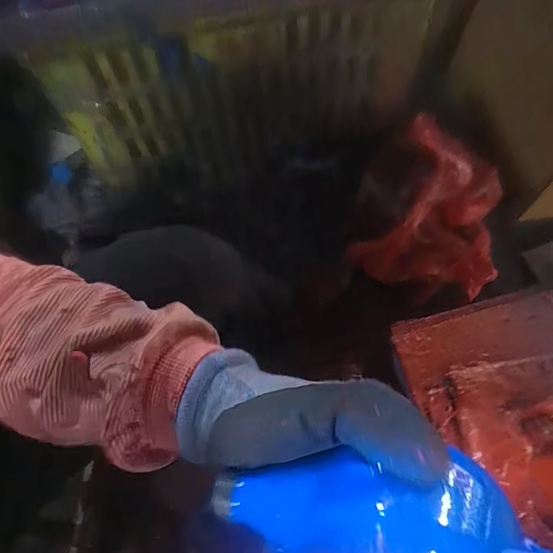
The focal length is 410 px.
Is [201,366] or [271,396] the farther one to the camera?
[201,366]

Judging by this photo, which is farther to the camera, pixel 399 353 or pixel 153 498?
pixel 153 498

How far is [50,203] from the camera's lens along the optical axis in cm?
77.2

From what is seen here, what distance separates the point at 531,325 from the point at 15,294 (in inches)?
19.26

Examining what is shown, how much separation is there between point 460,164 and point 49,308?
506 millimetres

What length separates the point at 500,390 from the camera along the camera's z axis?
15.54 inches

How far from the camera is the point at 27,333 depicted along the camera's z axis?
0.250 metres

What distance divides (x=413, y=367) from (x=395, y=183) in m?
0.262

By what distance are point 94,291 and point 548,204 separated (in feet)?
2.626

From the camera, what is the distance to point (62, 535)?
619 millimetres

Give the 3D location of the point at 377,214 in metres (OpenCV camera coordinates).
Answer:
(0.149, -0.092, 0.609)

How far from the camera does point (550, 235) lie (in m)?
0.784

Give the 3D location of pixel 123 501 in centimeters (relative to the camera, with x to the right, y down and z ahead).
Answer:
(-23.3, 34.3, 63.0)

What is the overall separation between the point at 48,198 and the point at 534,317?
0.799 metres

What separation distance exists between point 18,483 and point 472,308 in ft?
1.652

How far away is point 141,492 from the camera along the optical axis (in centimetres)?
63.0

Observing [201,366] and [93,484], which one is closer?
[201,366]

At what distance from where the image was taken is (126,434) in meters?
0.223

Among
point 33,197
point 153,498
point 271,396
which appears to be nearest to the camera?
point 271,396

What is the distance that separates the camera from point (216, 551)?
59.4 centimetres

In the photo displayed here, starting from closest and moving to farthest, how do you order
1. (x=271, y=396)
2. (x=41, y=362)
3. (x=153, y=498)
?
(x=271, y=396) → (x=41, y=362) → (x=153, y=498)

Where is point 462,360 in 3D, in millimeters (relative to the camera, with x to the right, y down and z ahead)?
(201, 91, 447)

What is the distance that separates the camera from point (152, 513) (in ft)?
2.044
